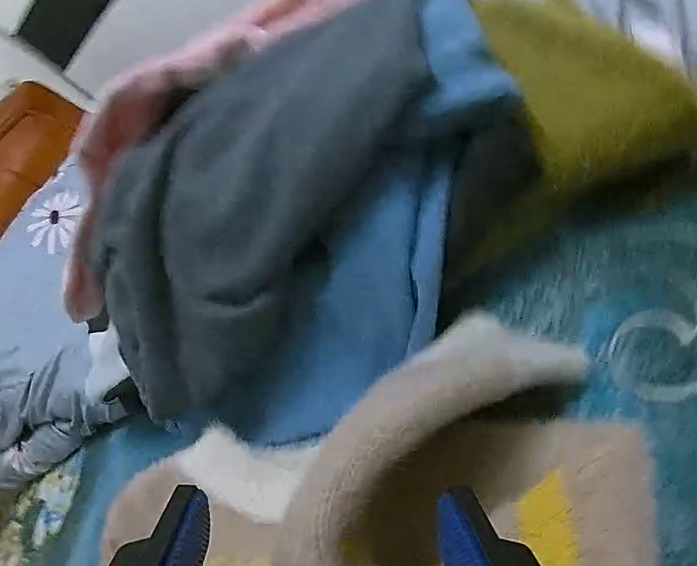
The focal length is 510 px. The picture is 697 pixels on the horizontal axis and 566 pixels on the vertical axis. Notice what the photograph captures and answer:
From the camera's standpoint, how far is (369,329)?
25.1cm

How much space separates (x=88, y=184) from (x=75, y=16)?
1627mm

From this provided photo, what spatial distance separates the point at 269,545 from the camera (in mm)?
222

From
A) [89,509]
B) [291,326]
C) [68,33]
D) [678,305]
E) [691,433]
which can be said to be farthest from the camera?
[68,33]

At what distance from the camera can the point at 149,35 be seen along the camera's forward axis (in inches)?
60.15

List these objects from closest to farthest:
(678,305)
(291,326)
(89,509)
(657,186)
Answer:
(678,305) → (657,186) → (291,326) → (89,509)

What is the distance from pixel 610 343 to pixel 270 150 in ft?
0.582

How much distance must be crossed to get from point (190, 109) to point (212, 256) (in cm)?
9.6

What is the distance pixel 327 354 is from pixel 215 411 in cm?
9.9

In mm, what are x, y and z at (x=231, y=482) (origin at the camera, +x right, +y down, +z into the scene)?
(-65, 110, 261)

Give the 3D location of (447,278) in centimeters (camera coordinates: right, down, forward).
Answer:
(4.8, -0.3, 24.5)

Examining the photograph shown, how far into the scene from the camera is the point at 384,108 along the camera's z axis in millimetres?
220

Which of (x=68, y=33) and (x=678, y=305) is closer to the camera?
(x=678, y=305)

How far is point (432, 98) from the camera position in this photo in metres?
0.217

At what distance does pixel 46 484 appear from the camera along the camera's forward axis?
72.4cm

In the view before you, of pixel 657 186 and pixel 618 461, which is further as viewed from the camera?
pixel 657 186

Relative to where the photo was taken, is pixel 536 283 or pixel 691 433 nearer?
pixel 691 433

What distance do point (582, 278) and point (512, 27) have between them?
12.5 centimetres

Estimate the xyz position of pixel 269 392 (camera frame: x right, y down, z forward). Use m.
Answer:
(-0.047, 0.064, 0.294)

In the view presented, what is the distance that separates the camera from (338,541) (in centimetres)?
14.2

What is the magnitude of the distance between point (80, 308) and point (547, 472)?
404mm

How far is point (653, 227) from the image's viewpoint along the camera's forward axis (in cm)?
20.0

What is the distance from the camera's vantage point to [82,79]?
165.1cm
